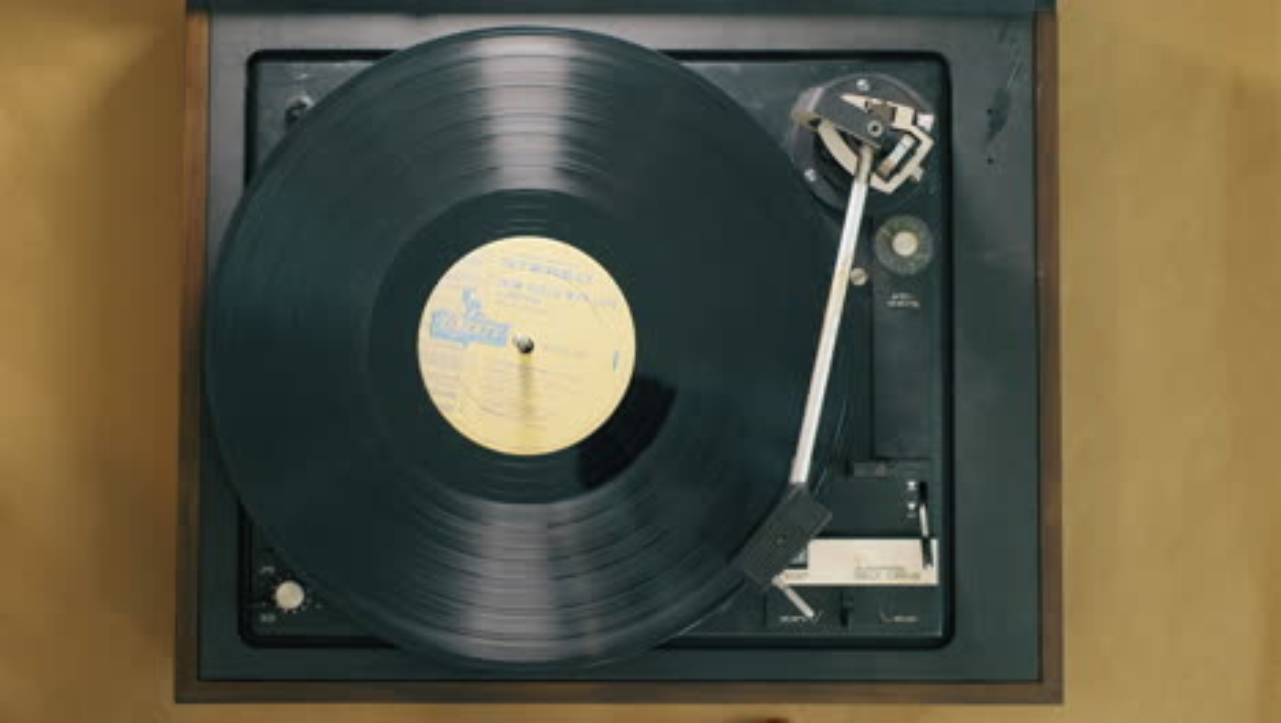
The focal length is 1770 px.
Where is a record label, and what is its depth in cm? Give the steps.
Pixel: (526, 346)
Edges: (494, 450), (559, 242)
Span in pixels = √((559 − 494)² + (450 − 242)²) = 218 px
Physical span ≈ 10.2 cm
Depth = focal length × physical span / span in pixels = 1770 × 10.2 / 218 = 82.8 cm
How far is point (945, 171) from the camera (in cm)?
85.5
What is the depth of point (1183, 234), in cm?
94.7
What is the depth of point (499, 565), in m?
0.817
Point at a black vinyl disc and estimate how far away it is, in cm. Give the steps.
Pixel: (365, 362)
Edges: (431, 653), (606, 39)
Span in pixels = √((606 − 431)² + (653 − 39)²) = 638 px
Physical span ≈ 29.6 cm
Depth = focal length × physical span / span in pixels = 1770 × 29.6 / 638 = 82.1 cm
